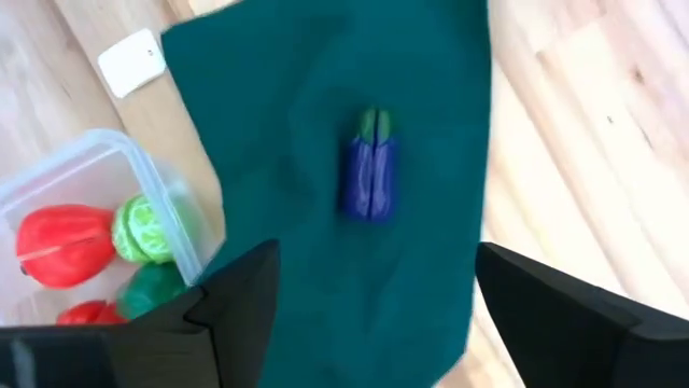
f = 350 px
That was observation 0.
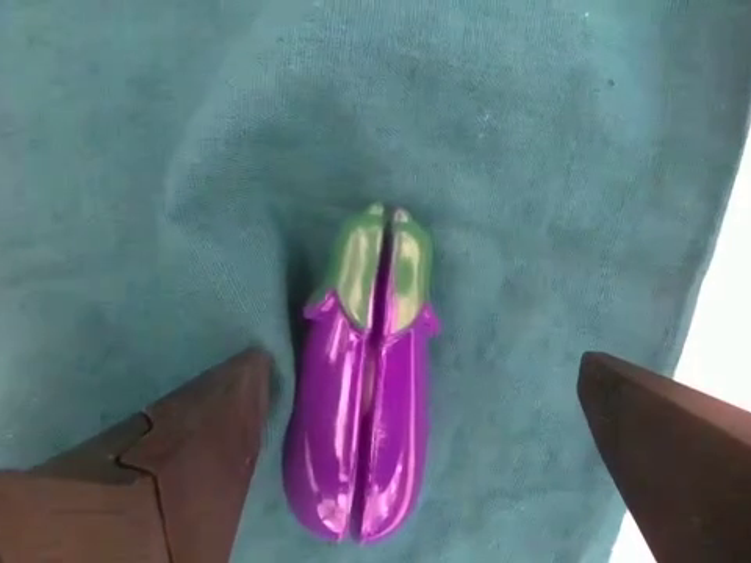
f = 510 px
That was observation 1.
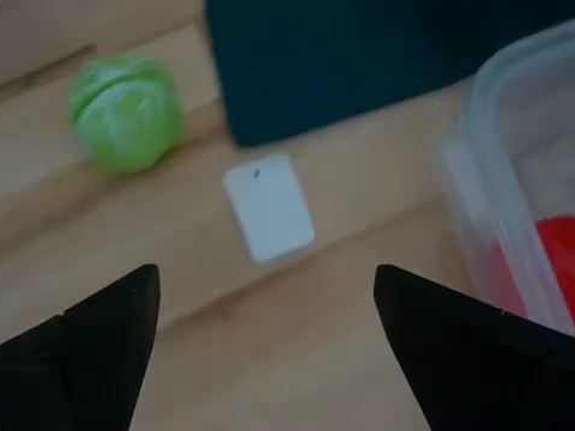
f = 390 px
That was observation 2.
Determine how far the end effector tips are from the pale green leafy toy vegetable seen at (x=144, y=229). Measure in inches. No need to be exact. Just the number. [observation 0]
7
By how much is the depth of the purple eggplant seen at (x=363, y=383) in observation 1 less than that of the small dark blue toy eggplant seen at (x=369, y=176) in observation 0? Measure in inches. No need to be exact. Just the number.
4
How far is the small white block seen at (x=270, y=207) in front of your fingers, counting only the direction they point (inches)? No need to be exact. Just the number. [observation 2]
4
